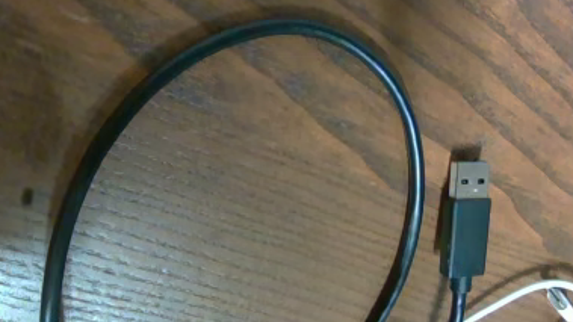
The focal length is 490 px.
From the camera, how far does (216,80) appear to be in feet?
0.431

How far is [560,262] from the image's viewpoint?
0.203 metres

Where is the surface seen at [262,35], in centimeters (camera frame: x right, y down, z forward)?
(-0.6, -3.2, 13.1)

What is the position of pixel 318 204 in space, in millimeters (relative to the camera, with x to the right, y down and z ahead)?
(10, 14, 153)

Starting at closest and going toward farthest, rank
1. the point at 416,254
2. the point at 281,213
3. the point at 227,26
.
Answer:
1. the point at 227,26
2. the point at 281,213
3. the point at 416,254

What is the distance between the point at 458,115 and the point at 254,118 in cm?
7.0

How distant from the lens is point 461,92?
161 mm

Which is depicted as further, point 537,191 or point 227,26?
point 537,191

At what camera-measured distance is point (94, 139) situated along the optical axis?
0.123m

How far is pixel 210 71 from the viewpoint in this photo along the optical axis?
130 millimetres

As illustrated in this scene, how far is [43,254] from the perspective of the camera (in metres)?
0.127

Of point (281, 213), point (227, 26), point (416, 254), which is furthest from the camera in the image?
point (416, 254)

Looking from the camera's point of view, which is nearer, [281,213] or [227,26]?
[227,26]

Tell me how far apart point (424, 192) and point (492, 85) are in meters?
0.042

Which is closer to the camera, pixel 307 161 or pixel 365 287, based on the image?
pixel 307 161

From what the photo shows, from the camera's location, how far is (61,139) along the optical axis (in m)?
0.121

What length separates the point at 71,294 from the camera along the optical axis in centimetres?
13.2

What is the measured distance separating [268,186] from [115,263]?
0.049m

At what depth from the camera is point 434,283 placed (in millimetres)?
181

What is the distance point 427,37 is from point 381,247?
6.9cm

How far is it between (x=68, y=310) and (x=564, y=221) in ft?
0.605

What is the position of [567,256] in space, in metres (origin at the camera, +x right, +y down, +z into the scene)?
(0.117, 0.040, 0.204)
